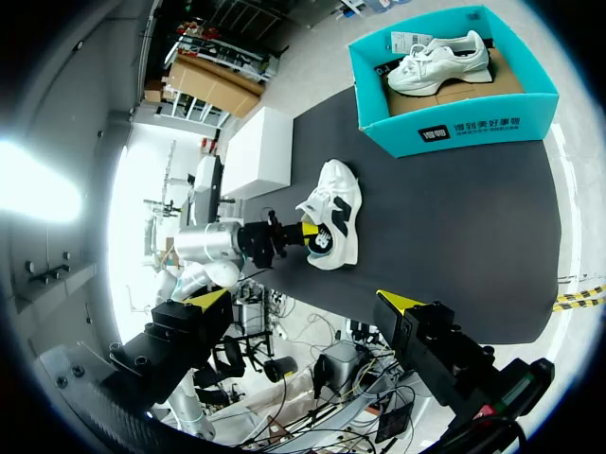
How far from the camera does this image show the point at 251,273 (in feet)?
3.004

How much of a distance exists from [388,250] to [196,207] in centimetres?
222.2

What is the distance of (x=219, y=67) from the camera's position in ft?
7.591

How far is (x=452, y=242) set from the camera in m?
0.320

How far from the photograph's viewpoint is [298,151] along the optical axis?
0.713 m

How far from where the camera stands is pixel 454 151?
31.6 cm

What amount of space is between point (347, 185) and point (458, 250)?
30.2 cm

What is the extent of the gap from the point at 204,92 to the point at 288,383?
14.062ft

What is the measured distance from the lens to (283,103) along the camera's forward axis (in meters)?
2.353

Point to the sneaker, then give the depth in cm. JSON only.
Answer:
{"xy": [331, 213], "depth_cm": 45.7}

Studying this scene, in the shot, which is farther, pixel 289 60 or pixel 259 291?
pixel 289 60

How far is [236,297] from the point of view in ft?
7.096

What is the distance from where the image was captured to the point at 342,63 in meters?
1.588

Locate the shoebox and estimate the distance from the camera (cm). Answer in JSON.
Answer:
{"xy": [454, 132], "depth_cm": 26.0}

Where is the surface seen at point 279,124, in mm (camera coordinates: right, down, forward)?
(-97, -381, 704)

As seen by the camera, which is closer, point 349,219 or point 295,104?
point 349,219

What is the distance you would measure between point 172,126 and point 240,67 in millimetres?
2586

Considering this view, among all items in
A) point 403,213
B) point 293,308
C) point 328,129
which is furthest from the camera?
point 293,308

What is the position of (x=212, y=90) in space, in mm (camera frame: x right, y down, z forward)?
(-1600, -2307, 2644)
